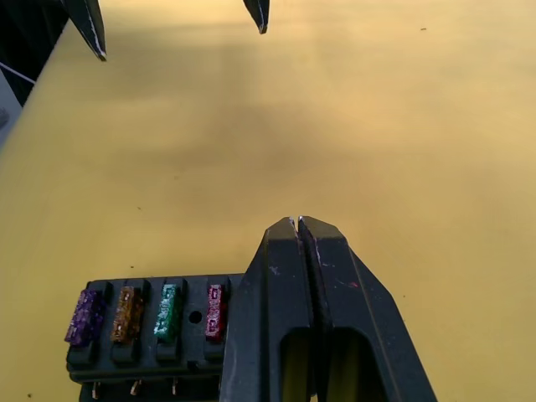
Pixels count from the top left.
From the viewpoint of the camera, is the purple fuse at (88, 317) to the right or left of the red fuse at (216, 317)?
left
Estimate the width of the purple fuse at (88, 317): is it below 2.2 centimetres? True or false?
true
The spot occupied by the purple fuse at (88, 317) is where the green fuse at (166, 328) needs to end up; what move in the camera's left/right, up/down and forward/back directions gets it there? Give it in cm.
left 3 centimetres; up 0 centimetres; forward 0 centimetres
